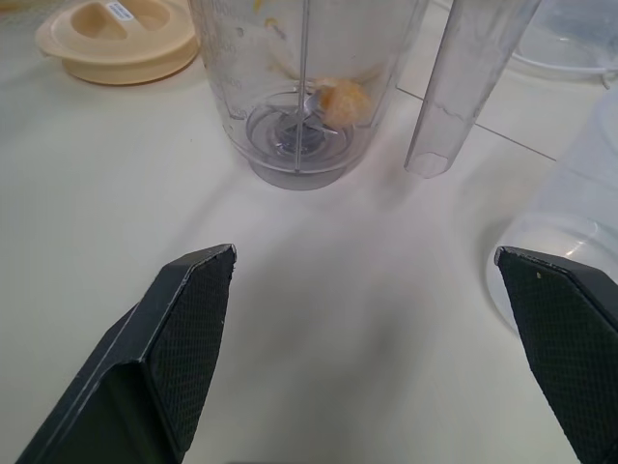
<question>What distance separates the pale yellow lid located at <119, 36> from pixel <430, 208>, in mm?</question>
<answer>About 285mm apart.</answer>
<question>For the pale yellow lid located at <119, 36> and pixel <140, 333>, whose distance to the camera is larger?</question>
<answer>It would be the pale yellow lid located at <119, 36>.</answer>
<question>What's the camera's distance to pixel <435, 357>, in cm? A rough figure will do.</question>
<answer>I'd say 18cm.</answer>
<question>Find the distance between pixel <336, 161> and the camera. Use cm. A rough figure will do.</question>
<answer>23cm.</answer>
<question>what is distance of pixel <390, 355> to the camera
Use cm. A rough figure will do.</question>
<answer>Somewhere near 18cm.</answer>
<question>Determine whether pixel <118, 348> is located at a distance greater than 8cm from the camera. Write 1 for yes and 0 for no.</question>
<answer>0</answer>
